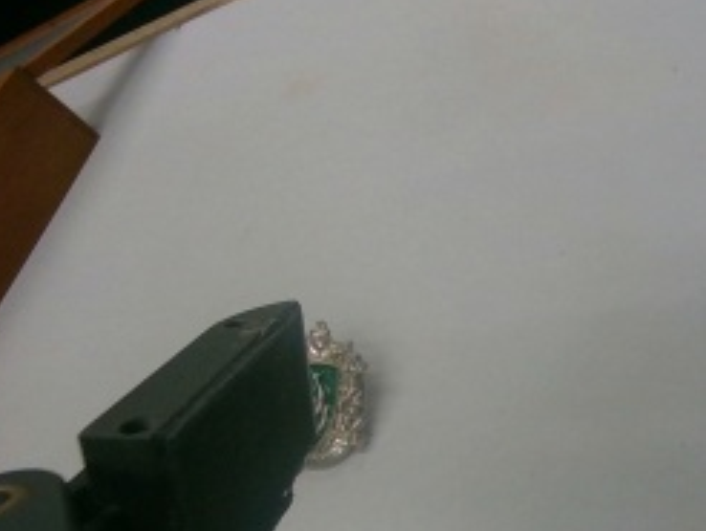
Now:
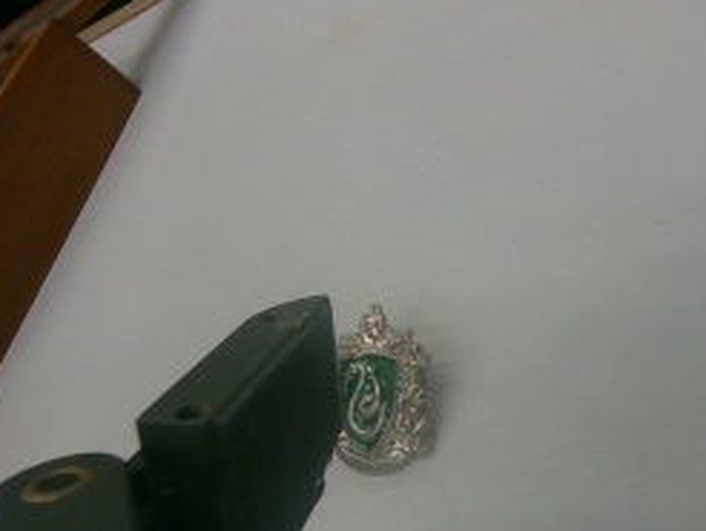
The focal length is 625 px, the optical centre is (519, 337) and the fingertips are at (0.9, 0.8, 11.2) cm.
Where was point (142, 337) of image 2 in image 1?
[94, 359]
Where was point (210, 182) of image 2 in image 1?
[167, 219]
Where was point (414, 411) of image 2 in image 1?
[352, 411]
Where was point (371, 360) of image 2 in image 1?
[317, 368]
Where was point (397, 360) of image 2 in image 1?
[339, 367]
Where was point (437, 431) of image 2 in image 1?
[374, 429]
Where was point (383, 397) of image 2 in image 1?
[326, 400]
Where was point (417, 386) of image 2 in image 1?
[356, 389]
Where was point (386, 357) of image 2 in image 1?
[329, 365]
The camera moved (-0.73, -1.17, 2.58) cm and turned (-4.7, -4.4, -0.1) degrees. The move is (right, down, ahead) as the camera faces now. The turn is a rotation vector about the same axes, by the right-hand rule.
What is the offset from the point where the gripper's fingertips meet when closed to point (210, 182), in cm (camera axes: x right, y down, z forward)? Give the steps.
Match in image 1: (167, 219)
Lens distortion: small, but the point shifts too little to triangulate reliably
Estimated depth ≈ 26.8 cm
Right of the camera = (x - centre x) × depth / focal length = (210 - 519) × 26.8 / 625 = -13.2 cm
Down from the camera = (y - centre y) × depth / focal length = (182 - 337) × 26.8 / 625 = -6.6 cm
From the fingertips = (right, down, depth) - fingertips = (-13.2, -6.6, 26.8) - (0.9, 0.8, 11.2) = (-14.1, -7.4, 15.6) cm
Between the fingers? no
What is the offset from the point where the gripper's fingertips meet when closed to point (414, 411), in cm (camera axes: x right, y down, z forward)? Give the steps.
Match in image 1: (352, 411)
Lens distortion: small
With the camera's turn undone = (352, 411) rotated by (4.7, 4.4, 0.1) degrees = (403, 358)
Parallax in y = 358 - 411 = -53 px
Pixels from centre = 358 - 337 = 21 px
Depth = (focal length × move down - pixels from centre × move ahead) / parallax = (625 × (-1.17) - 21 × 2.58) / (-53) = (-731.25 - 54.18) / (-53) = -785.43 / (-53) = 14.8 cm
Right of the camera = (x - centre x) × depth / focal length = (414 - 519) × 14.8 / 625 = -2.5 cm
Down from the camera = (y - centre y) × depth / focal length = (411 - 337) × 14.8 / 625 = 1.8 cm
From the fingertips = (right, down, depth) - fingertips = (-2.5, 1.8, 14.8) - (0.9, 0.8, 11.2) = (-3.4, 1.0, 3.6) cm
Between the fingers? no
